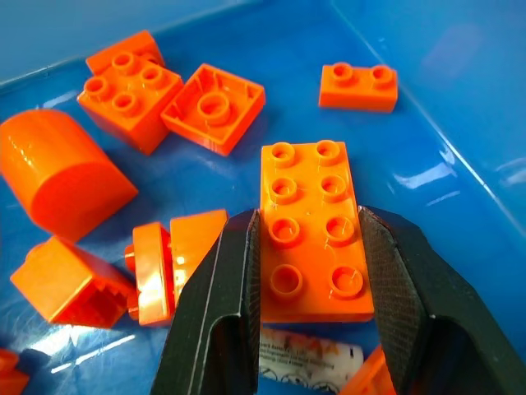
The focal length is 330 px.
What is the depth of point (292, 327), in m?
0.102
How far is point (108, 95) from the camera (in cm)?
12.6
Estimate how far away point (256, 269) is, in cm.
7.8
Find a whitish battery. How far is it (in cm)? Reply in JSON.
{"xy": [309, 357], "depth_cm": 9.8}
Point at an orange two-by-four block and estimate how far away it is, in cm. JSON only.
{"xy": [314, 222], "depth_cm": 9.8}
